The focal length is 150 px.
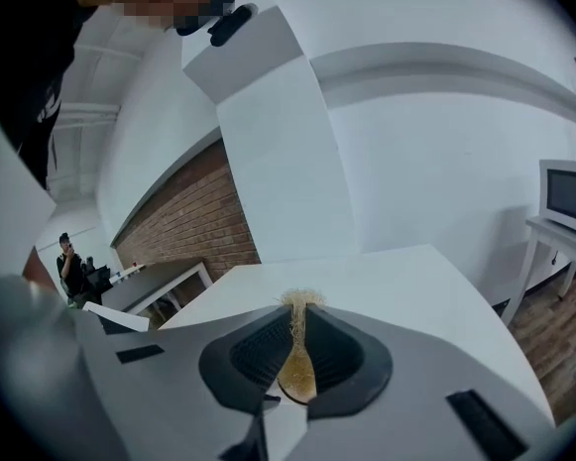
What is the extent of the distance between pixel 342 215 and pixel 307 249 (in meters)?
0.176

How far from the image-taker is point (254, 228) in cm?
59.9

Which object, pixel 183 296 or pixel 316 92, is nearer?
pixel 316 92

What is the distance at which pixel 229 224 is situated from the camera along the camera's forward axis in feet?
2.921

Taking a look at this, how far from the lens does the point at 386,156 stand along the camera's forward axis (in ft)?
1.549

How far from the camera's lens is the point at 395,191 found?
1.644ft

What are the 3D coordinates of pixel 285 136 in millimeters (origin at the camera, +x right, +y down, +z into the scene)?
(-13, -300, 432)

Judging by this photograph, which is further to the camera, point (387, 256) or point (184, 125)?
point (184, 125)

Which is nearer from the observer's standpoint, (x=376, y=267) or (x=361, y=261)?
(x=376, y=267)

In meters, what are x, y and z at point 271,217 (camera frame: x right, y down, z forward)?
(-0.062, -0.048, 0.551)

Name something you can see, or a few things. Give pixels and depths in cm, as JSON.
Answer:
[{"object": "brick wall", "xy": [189, 224], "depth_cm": 103.9}]

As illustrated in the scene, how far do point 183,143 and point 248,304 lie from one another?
0.848 meters

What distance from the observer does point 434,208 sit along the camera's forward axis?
0.452m

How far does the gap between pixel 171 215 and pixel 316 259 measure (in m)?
1.259

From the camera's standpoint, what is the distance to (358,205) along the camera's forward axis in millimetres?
576

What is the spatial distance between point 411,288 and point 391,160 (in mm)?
472

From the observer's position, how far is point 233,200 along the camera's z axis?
82.2 cm

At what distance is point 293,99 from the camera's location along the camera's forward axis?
1.244ft
